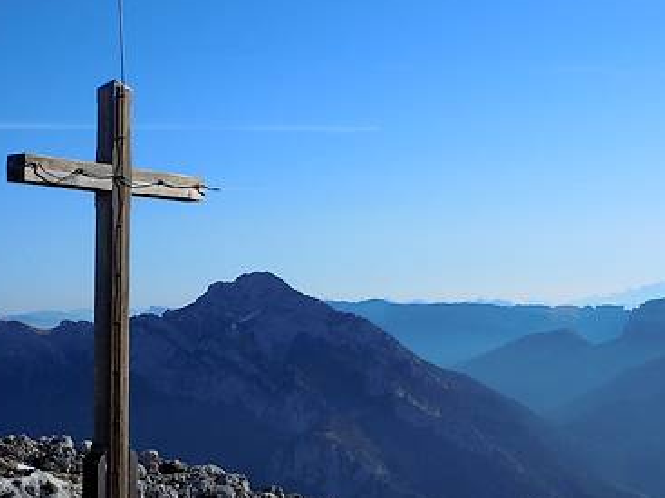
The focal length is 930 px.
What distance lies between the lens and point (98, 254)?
14498 mm

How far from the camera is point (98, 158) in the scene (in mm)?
14648

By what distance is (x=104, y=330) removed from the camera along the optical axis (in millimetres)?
14449

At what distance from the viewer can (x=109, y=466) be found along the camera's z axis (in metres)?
14.3

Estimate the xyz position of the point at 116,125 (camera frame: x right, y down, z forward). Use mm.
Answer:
(-3207, -1856, 14546)

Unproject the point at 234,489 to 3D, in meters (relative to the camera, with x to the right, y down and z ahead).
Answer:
(-3.33, 8.42, 33.23)

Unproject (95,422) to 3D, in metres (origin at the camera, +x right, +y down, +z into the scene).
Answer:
(-3.45, 2.57, 14.27)

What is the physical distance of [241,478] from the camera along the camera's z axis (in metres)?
36.5

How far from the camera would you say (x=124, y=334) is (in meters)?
14.5

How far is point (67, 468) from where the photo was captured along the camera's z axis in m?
30.1

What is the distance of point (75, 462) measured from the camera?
30758 millimetres

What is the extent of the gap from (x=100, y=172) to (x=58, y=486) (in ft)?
41.2

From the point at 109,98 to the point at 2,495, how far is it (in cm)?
1198

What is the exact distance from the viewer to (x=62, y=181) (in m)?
13.8
